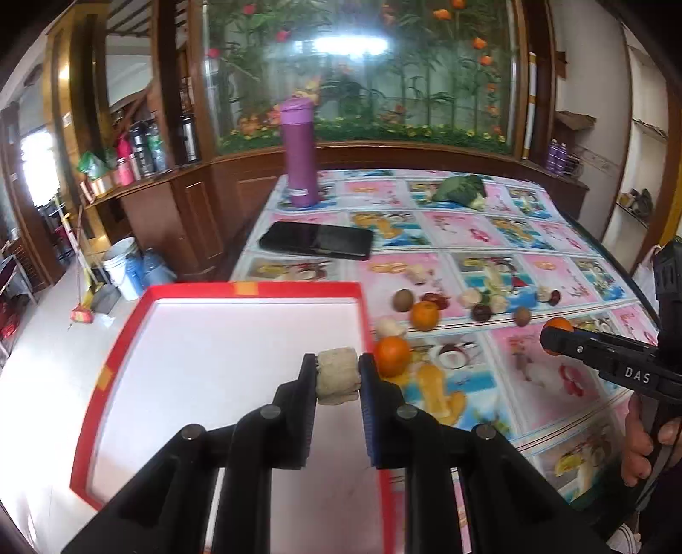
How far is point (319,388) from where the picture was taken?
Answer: about 0.109 meters
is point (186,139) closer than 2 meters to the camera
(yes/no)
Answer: yes
